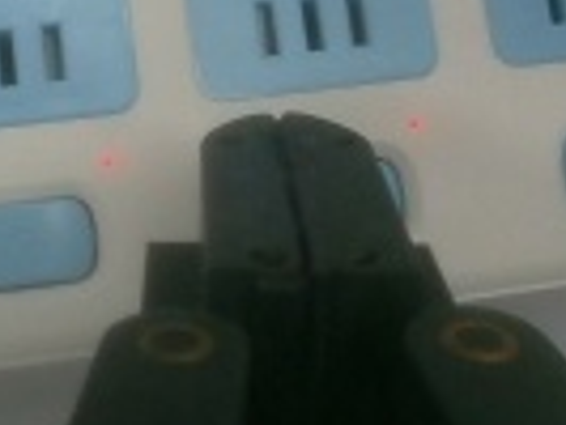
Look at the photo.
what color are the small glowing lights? the small glowing lights are red.
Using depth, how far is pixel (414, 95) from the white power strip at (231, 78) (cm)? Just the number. 2.6
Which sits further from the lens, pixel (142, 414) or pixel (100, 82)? pixel (100, 82)
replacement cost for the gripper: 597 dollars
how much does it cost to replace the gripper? 597 dollars
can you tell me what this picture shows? a dark gripper is in front of a white power strip with blue socket panels and little lit indicator lights.
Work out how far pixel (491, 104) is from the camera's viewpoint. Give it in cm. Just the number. 13.2
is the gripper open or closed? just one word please closed
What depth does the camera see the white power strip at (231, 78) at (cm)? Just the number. 12.5
